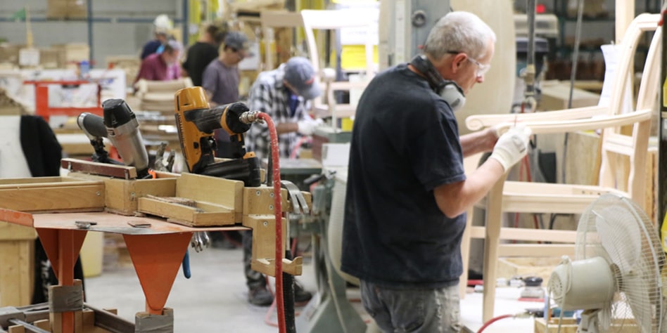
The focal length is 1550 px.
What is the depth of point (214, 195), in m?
3.909
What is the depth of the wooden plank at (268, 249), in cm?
372.1
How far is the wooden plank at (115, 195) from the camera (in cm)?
412.2
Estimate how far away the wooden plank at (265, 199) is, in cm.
375.5
